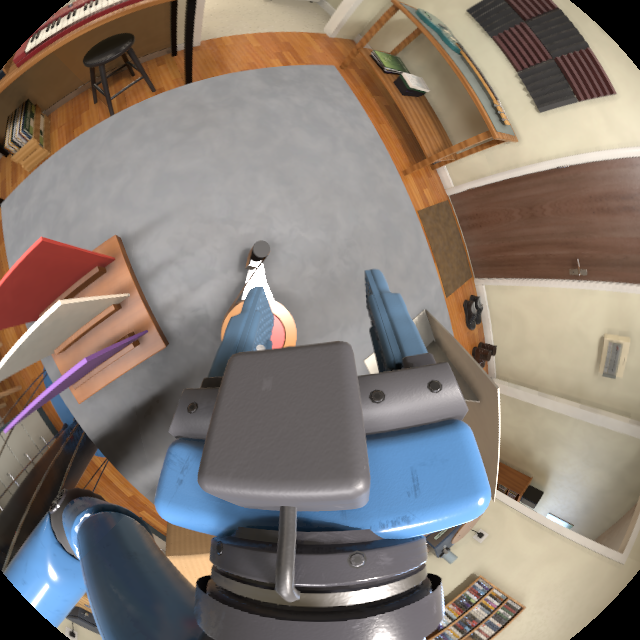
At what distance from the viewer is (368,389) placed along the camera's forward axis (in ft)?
0.23

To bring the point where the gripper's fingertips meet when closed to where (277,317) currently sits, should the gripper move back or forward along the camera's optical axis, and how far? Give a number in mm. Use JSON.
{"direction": "forward", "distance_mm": 195}

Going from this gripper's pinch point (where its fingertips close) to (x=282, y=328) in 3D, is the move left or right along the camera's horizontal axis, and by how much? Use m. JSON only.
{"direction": "left", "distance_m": 0.051}

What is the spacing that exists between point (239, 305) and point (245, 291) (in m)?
0.06

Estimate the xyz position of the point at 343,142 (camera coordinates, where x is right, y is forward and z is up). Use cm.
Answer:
(4.7, 40.3, 35.9)

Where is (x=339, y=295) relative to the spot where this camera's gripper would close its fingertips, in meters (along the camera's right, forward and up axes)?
(0.037, 0.276, 0.028)

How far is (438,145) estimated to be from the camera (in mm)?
1284

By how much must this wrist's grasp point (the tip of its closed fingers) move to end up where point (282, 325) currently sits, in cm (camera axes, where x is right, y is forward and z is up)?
(-5.2, 19.6, -2.4)

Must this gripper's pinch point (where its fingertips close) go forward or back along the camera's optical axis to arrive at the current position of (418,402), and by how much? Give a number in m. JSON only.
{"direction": "back", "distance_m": 0.095}

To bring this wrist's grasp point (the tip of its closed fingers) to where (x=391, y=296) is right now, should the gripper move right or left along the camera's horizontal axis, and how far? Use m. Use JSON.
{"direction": "right", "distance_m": 0.038}

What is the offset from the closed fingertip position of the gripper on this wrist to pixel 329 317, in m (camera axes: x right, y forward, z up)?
(0.019, 0.273, -0.011)

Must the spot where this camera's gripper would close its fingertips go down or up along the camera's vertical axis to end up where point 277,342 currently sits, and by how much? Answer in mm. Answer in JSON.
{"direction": "down", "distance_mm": 48}

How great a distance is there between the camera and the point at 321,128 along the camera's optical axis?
15.01 inches

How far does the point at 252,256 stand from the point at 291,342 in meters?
0.14

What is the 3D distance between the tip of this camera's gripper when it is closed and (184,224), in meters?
0.29

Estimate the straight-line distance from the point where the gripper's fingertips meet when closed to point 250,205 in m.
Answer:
0.28

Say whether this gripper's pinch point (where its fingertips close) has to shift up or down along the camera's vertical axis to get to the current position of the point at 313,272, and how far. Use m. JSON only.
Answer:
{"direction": "up", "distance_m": 0.065}

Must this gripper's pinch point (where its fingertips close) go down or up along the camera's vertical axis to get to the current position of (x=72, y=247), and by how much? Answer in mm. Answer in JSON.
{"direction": "up", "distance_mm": 57}

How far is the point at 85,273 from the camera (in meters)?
0.22

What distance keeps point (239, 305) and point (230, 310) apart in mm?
18
